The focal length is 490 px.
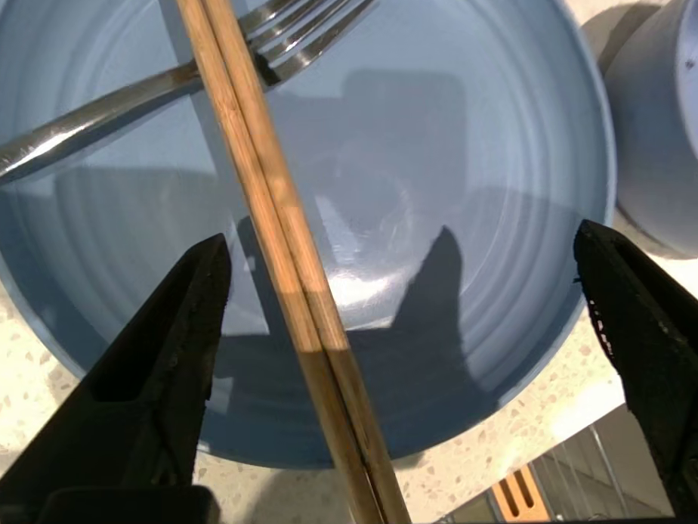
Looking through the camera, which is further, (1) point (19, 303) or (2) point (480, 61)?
(2) point (480, 61)

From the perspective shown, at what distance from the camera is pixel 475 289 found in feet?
0.58

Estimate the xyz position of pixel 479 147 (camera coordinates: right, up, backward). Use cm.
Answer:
(5.1, 4.5, -18.9)

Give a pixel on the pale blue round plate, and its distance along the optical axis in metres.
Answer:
(476, 179), 0.187 metres

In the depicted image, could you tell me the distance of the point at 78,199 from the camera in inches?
6.23

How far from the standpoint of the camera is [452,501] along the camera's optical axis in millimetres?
179

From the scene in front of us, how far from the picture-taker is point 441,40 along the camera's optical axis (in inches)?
7.58

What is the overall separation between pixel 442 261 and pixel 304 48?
0.09m

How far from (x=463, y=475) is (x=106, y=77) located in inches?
7.50

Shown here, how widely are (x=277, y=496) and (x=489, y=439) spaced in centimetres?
8.1

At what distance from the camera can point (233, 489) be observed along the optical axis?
173 millimetres

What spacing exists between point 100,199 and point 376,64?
0.11 metres

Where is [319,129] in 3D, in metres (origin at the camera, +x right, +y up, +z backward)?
(-0.011, 0.049, -0.182)

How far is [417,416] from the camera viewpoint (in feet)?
0.52

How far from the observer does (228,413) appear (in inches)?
5.97

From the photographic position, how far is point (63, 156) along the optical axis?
15.9 cm
